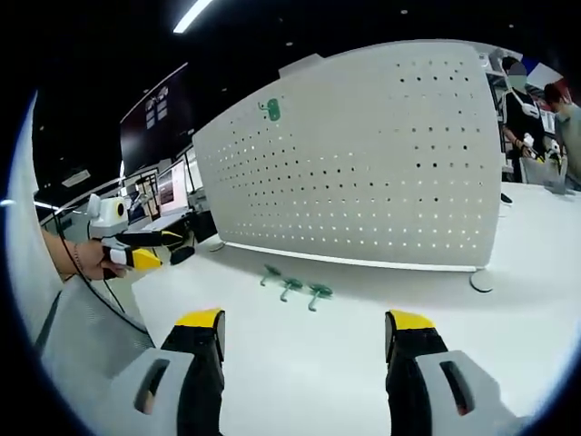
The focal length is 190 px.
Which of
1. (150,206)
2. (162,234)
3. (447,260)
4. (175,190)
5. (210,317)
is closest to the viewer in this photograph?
(210,317)

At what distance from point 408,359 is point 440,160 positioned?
0.264 meters

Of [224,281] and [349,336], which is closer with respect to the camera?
[349,336]

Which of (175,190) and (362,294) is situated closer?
(362,294)

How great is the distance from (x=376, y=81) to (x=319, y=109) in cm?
10.7

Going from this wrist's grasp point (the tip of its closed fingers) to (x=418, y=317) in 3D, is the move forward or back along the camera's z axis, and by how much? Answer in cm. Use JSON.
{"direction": "back", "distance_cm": 4.7}

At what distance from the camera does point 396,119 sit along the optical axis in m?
0.222

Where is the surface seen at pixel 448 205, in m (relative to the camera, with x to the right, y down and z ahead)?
(0.220, -0.026, 0.226)

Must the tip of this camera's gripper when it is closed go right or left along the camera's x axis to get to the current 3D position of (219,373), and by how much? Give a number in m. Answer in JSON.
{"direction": "left", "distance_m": 0.048}

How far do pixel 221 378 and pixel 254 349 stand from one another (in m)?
0.183

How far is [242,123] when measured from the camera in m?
0.367

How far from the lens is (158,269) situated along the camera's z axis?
51.3 cm

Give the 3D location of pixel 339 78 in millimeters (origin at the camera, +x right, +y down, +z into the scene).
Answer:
(60, -226, 234)

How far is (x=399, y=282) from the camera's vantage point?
0.275 meters

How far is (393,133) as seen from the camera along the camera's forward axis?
0.765 ft

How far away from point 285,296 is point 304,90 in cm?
35.7

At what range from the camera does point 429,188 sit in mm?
234

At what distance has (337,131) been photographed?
0.909 feet

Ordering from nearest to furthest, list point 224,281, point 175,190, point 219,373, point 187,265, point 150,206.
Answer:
point 219,373 → point 224,281 → point 187,265 → point 175,190 → point 150,206

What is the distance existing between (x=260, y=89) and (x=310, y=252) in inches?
14.17

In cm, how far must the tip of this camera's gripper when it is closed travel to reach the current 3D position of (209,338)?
8.0

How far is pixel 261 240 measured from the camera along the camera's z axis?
0.483 m

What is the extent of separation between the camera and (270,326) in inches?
9.86

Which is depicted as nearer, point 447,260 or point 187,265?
point 447,260

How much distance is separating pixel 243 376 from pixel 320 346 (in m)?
0.104

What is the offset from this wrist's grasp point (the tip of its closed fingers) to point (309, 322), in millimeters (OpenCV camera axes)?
(0, 85, 120)

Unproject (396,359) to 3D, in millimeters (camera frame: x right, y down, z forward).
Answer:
(40, 57, 59)
